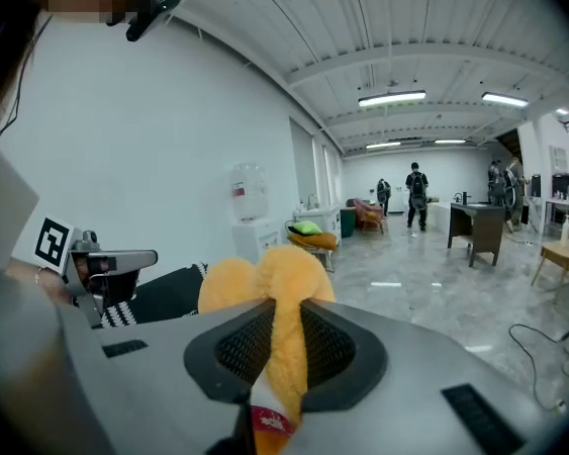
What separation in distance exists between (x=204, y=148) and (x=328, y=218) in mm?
1666

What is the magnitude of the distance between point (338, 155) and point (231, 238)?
4.925m

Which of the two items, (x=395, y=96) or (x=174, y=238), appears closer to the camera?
(x=174, y=238)

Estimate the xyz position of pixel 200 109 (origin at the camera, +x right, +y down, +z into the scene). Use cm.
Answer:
(-67.4, -92.9, 94.2)

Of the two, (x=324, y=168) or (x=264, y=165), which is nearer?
(x=264, y=165)

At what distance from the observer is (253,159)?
148.8 cm

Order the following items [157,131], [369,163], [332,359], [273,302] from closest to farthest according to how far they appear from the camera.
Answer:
[332,359]
[273,302]
[157,131]
[369,163]

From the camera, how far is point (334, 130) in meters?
3.790

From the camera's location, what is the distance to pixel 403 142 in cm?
374.6

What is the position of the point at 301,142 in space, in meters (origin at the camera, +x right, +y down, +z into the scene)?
(0.353, -1.777, 2.910)

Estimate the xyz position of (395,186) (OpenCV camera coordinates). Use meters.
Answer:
(3.671, -1.334, 4.276)

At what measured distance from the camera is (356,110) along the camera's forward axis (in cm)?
276.1

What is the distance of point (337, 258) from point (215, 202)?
1937 mm

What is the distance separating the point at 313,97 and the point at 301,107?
334 mm

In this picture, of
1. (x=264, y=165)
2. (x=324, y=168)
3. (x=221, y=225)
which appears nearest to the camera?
(x=221, y=225)

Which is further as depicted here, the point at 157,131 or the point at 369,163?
the point at 369,163

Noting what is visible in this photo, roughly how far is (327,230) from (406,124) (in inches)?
163.97

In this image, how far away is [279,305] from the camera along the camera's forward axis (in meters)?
0.101

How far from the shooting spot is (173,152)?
82.4cm

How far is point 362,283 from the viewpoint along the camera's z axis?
1539 mm

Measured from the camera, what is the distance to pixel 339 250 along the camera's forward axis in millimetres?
2646

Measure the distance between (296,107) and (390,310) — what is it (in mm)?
3292

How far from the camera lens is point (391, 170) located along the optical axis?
4214 millimetres
